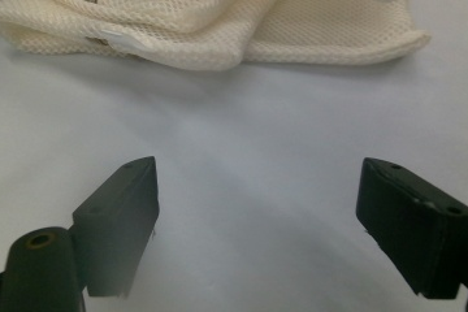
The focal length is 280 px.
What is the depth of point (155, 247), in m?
0.129
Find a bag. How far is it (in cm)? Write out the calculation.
Location: (217, 33)
Edges: (1, 35), (428, 35)
Size in pixels = 428 - 1 = 427 px
Actual size ≈ 27.1 cm
Distance = focal length × actual size / size in pixels = 280 × 27.1 / 427 = 17.8 cm
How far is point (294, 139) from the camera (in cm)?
15.3
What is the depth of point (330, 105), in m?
0.163
